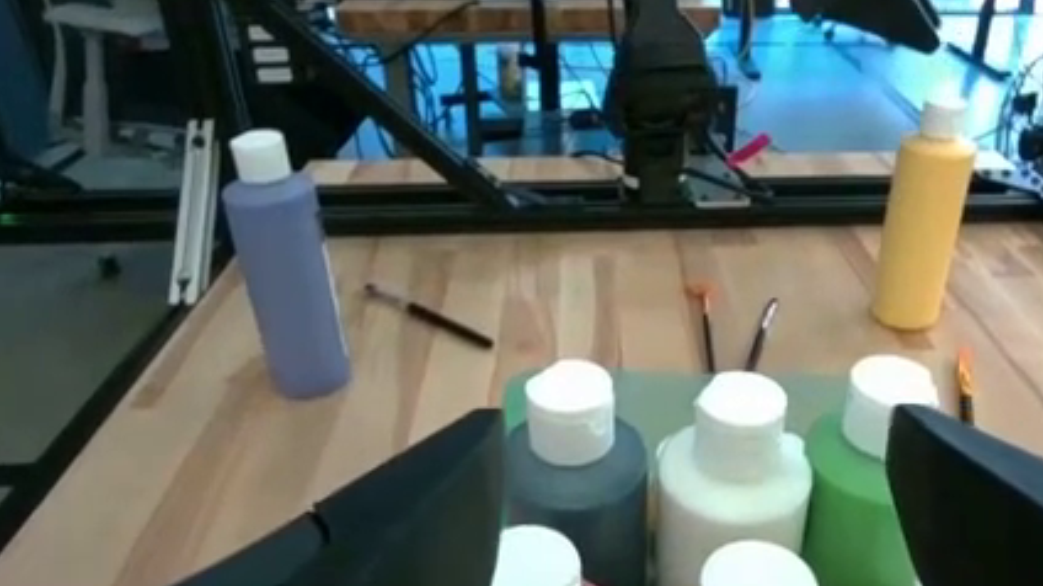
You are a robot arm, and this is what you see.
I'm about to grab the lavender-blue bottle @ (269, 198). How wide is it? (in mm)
47 millimetres, roughly.
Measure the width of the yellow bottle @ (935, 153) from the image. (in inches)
1.8 inches wide.
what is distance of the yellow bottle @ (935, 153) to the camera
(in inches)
It's roughly 20.3 inches from the lens.
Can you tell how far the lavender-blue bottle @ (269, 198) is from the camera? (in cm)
The camera is 43.8 centimetres from the lavender-blue bottle @ (269, 198).
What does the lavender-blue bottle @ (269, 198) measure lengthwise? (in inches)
It comes to about 6.5 inches.
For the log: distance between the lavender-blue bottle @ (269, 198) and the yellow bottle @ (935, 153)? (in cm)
40.3 centimetres or so.
